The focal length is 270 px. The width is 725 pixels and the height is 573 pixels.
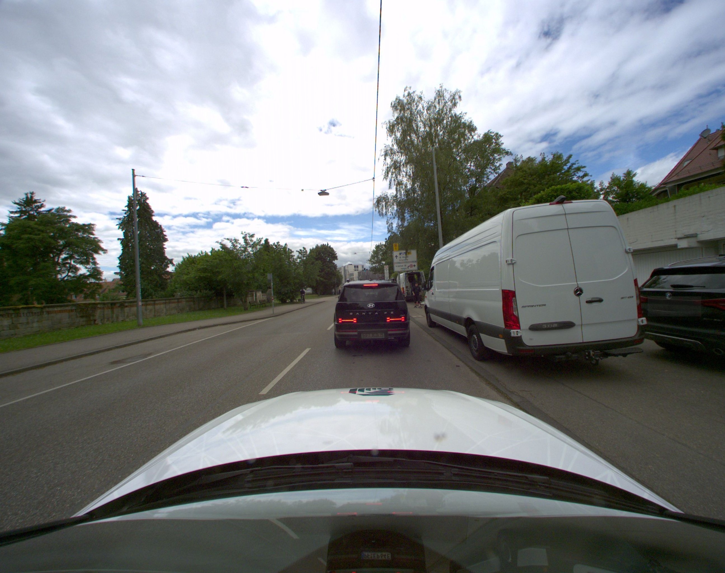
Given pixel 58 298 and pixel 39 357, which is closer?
pixel 39 357

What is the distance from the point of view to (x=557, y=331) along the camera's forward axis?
3890mm

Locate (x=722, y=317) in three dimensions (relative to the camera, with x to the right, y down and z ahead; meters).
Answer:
(4.74, 0.43, 3.62)

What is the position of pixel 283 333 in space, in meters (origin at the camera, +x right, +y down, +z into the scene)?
(-2.93, 1.67, 9.42)

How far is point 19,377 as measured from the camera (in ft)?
20.5

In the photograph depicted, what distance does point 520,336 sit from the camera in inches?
154

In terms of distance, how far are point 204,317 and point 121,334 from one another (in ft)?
20.2

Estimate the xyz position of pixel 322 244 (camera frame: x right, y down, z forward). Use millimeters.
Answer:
(-10083, -8896, 60295)

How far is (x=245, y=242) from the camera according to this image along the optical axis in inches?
866

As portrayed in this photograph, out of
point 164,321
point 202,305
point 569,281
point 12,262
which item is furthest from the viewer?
point 12,262

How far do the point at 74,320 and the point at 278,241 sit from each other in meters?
18.9

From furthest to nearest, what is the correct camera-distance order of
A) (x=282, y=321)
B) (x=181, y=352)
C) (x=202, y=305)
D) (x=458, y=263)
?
1. (x=202, y=305)
2. (x=282, y=321)
3. (x=181, y=352)
4. (x=458, y=263)

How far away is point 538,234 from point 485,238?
2.74 ft

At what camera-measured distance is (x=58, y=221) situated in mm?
36633

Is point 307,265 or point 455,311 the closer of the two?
point 455,311

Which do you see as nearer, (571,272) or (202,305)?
(571,272)

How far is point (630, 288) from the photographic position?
155 inches

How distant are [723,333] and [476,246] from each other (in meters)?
3.36

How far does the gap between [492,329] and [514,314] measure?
1.72 feet

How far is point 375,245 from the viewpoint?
63054mm

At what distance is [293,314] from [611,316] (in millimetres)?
18452

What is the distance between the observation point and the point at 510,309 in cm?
398

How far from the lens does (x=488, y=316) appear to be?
458 cm
